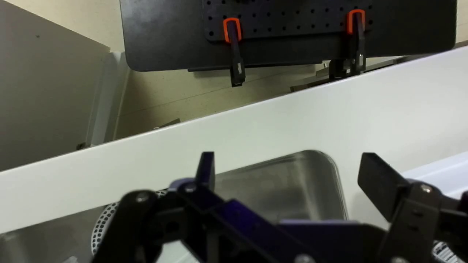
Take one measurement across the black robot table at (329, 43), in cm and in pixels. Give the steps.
Real size ≈ 61.1 cm
Endpoints: (124, 43), (454, 43)
Size in pixels = 454 - 124 = 330 px
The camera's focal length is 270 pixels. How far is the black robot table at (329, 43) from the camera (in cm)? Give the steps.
Distance = focal length × real size / size in pixels = 270 × 61.1 / 330 = 50.0 cm
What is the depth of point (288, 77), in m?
1.303
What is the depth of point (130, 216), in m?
0.096
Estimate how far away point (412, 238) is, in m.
0.079
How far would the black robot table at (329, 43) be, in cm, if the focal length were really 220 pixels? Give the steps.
Distance = focal length × real size / size in pixels = 220 × 61.1 / 330 = 40.7 cm
